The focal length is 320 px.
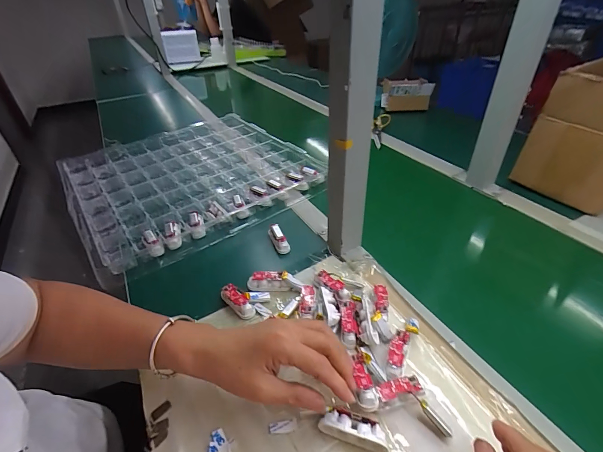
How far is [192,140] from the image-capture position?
0.84 m

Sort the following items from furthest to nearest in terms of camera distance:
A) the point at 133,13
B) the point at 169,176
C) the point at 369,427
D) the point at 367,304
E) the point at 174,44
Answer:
the point at 174,44, the point at 133,13, the point at 169,176, the point at 367,304, the point at 369,427

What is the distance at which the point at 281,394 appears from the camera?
0.909 ft

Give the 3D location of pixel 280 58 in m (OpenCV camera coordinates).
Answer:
(-0.130, -1.049, 1.980)

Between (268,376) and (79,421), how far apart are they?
0.927 ft

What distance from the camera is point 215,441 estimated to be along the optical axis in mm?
298

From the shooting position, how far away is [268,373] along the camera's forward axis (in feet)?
0.92

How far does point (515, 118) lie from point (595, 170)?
154 mm

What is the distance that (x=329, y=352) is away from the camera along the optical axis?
0.29 meters

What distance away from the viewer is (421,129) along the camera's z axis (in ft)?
3.52

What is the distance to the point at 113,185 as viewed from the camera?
0.68 meters

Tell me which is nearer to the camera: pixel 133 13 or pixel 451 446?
pixel 451 446

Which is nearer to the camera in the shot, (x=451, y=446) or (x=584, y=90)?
(x=451, y=446)

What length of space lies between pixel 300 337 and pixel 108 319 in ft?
0.64

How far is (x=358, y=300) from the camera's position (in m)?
0.40

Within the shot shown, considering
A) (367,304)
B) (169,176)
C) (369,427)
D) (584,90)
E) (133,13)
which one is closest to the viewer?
(369,427)

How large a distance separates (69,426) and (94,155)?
0.62 meters

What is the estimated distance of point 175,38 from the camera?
1.87m

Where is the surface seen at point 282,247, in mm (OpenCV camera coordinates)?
(-30, 34, 502)

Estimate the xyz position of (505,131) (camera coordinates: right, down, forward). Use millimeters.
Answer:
(375, -174, 580)

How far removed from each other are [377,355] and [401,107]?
33.96 inches

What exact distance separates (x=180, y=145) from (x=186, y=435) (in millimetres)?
708

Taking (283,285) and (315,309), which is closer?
(315,309)
